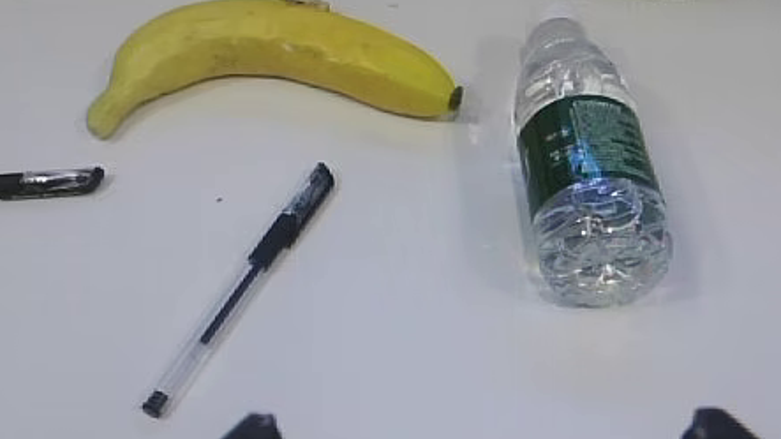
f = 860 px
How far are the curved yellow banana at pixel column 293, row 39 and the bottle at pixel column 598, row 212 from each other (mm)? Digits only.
209
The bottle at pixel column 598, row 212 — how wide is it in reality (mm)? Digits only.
55
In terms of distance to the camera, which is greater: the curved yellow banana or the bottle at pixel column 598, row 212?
curved yellow banana
